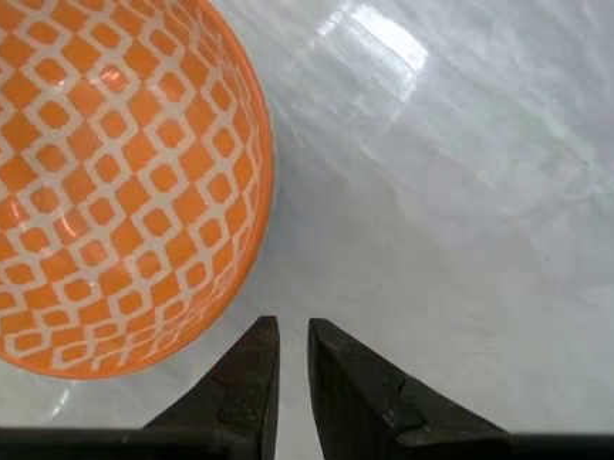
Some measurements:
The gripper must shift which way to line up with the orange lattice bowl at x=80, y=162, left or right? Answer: left
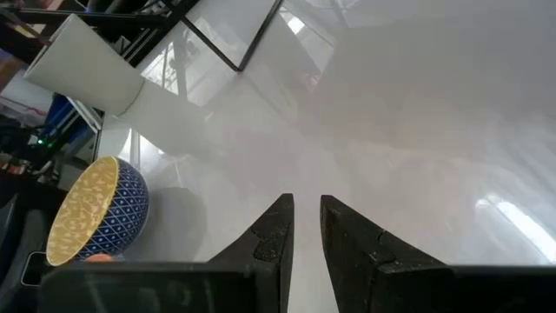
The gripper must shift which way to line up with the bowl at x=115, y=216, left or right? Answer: left
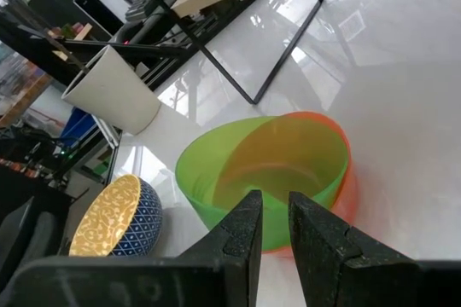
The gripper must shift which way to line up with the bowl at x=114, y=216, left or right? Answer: left
